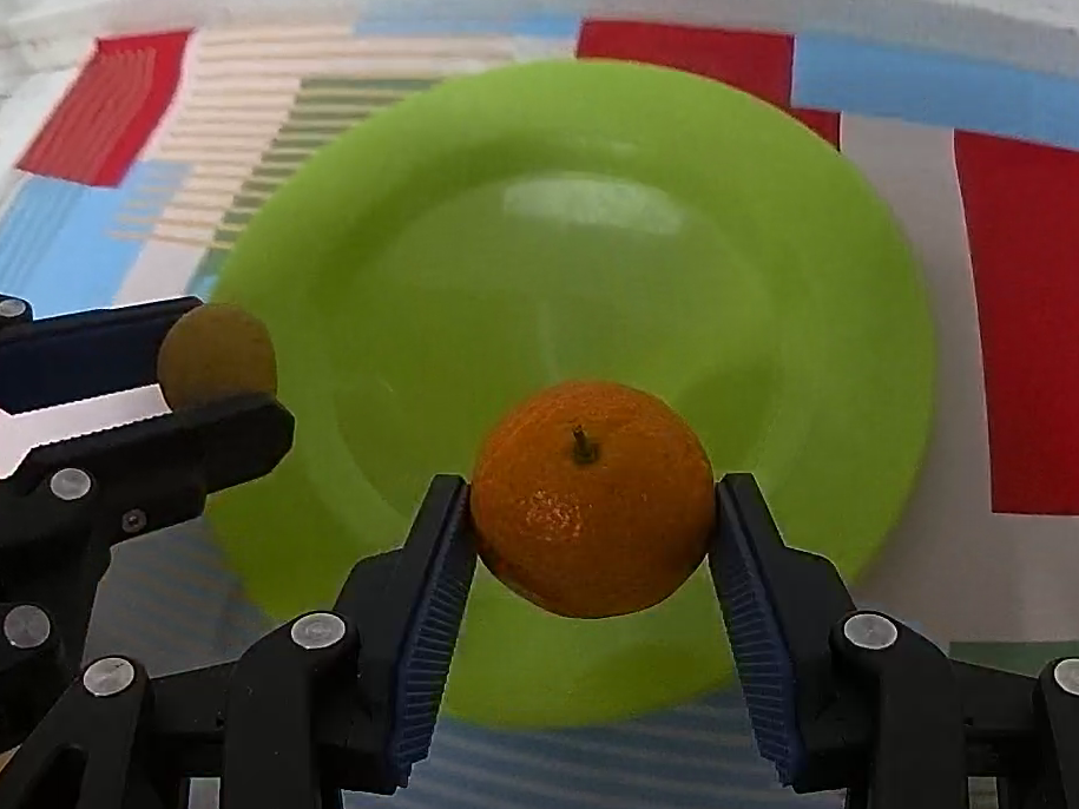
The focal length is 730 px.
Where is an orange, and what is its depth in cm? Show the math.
Pixel: (591, 489)
Endpoints: (469, 499), (712, 499)
Span in pixels = 712 − 469 = 243 px
Physical span ≈ 3.6 cm
Distance = focal length × physical span / span in pixels = 730 × 3.6 / 243 = 10.8 cm
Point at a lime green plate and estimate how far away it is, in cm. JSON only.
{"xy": [506, 235], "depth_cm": 23.5}
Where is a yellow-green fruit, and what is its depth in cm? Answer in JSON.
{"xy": [217, 352], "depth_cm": 13.4}
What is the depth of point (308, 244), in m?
0.228
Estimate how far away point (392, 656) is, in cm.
7.2
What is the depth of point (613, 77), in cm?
25.3
